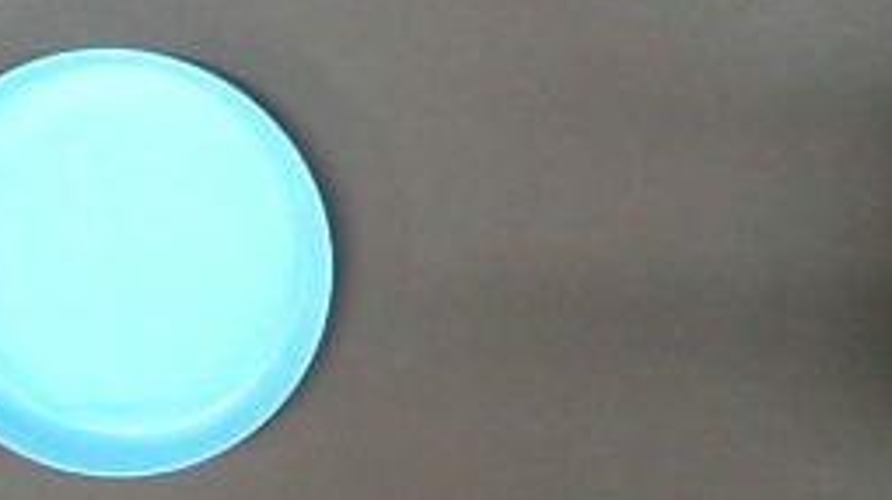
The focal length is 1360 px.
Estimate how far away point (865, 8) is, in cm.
57.6
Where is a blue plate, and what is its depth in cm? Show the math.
Pixel: (113, 256)
Endpoints: (113, 50), (113, 473)
Apparent size = 473 − 50 = 423 px
Real size ≈ 18.4 cm
Distance from the camera = focal length × real size / apparent size = 1360 × 18.4 / 423 = 59.2 cm
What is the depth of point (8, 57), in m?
0.58
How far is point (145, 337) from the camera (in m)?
0.59
